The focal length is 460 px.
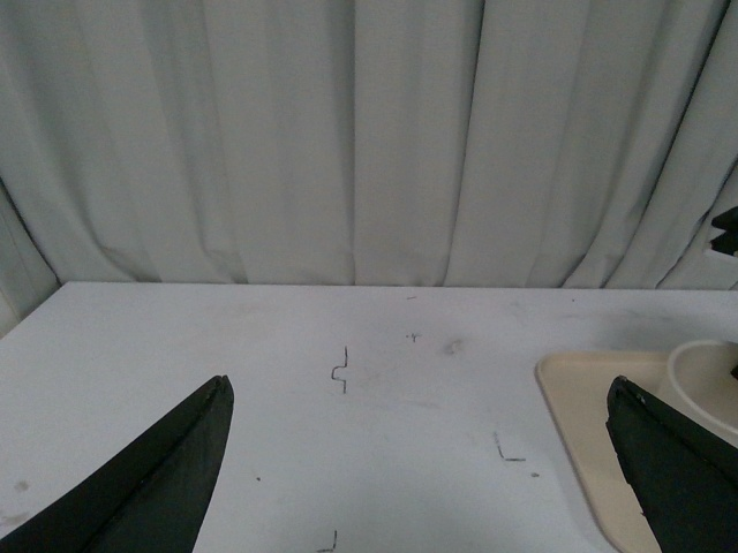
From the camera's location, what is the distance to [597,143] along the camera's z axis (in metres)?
0.489

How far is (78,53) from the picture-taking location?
44.1 centimetres

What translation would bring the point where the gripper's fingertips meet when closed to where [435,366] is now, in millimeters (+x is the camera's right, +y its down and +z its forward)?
(61, 66, 380)

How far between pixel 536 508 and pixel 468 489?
5.1 centimetres

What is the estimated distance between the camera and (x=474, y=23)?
16.41 inches

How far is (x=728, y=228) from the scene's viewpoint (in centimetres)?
38.5

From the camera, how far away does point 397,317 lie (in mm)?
554

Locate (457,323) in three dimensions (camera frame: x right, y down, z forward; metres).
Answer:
(0.105, 0.047, 0.546)

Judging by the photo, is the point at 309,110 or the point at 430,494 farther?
the point at 309,110

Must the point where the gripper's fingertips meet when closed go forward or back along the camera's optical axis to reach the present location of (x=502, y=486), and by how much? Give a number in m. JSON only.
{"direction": "forward", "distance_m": 0.261}

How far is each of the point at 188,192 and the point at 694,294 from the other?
0.652 meters

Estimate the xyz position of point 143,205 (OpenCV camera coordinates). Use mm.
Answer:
(-258, -89, 525)

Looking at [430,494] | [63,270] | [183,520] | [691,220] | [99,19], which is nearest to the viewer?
[183,520]

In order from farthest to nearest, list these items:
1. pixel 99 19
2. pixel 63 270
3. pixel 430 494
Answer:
1. pixel 63 270
2. pixel 99 19
3. pixel 430 494

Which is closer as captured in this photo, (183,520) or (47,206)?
(183,520)

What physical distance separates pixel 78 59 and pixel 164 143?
0.105 meters

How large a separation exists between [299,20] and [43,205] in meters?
0.371

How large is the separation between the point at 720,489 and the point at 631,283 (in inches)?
23.90

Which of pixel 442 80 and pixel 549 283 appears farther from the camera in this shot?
pixel 549 283

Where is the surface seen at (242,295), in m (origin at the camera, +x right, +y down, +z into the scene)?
(-0.162, 0.016, 0.592)

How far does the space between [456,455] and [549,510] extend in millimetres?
80

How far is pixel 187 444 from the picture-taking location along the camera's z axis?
0.079 meters

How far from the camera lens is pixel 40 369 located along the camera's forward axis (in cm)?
47.5

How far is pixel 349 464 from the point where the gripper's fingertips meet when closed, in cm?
30.7

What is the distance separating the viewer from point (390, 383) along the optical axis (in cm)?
46.2

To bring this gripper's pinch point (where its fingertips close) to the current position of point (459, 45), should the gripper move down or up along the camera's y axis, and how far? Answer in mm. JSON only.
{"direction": "up", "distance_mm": 241}

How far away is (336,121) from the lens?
1.545ft
